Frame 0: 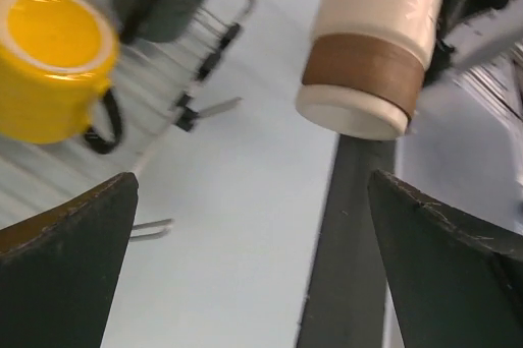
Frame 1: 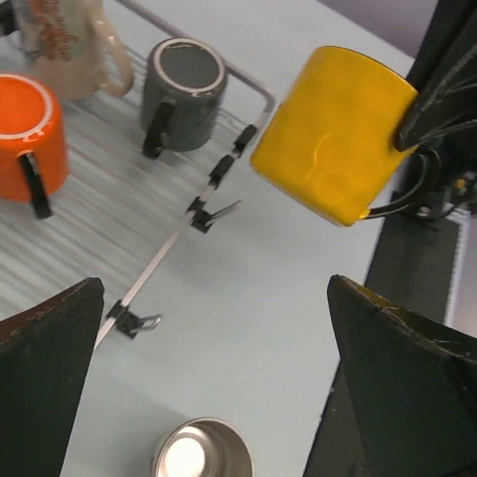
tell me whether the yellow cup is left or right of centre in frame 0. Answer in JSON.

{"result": "left"}

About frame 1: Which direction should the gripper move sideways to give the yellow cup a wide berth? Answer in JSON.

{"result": "left"}

